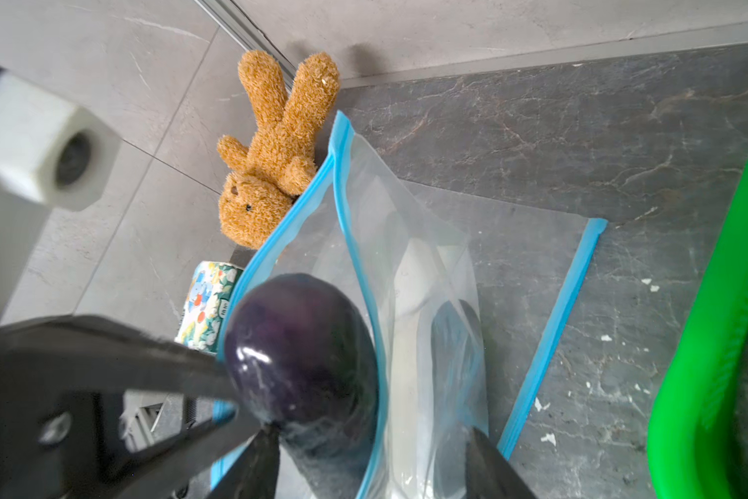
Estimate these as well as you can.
Would the green basket at [739, 266] have to move rightward in the picture to reach its centre?
No.

If this photo were printed on thin paper and viewed from the printed side, on which side would the green basket at [739, 266] be: right or left?
Right.

